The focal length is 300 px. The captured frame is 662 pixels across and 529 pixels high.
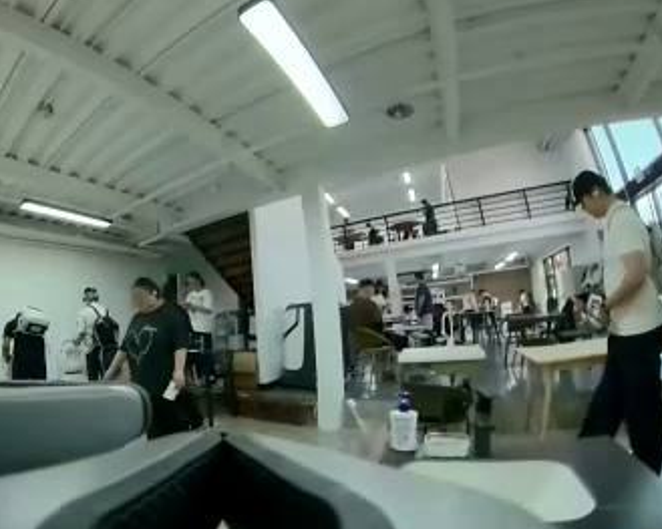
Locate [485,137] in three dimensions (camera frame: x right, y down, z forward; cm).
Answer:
(137.2, -106.5, 259.9)

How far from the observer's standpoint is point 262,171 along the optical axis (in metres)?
2.858

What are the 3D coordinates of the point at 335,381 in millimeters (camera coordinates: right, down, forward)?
(74, 1072, 2770)

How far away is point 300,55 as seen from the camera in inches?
58.09

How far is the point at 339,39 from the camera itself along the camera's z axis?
5.438 feet

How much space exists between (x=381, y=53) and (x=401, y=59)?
0.161 meters

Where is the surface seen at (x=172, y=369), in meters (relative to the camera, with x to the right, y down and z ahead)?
(-0.917, 0.635, 1.566)

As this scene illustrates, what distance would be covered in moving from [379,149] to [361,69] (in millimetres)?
984

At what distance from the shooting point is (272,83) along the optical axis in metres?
1.924

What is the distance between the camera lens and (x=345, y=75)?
6.470 feet

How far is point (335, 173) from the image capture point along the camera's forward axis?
2993 millimetres

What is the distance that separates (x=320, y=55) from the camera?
69.12 inches

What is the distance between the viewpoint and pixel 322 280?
2925 mm

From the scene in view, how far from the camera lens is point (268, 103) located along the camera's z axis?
2.112 m
